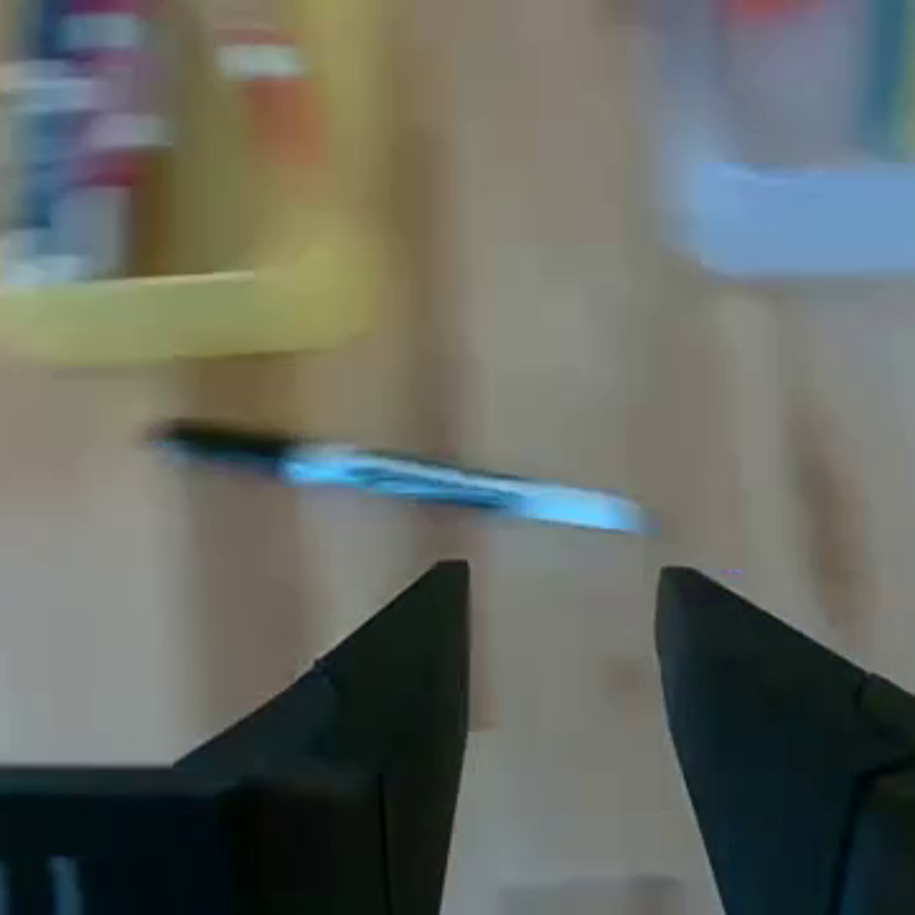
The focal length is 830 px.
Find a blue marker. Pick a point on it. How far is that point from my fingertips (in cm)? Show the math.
Where the fingertips would meet: at (579, 611), depth ≈ 11.0 cm
Blue marker: at (303, 461), depth ≈ 24.0 cm
Ahead = object depth − fingertip depth = 24.0 − 11.0 = 13.0 cm
Right of the fingertips ≈ -6.8 cm
Down from the fingertips ≈ -2.1 cm
Straight-line distance = √(ahead² + right² + down²) = √(13.0² + (-6.8)² + (-2.1)²) = 14.8 cm
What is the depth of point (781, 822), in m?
0.07
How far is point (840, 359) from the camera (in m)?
0.23
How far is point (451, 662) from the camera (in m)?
0.08
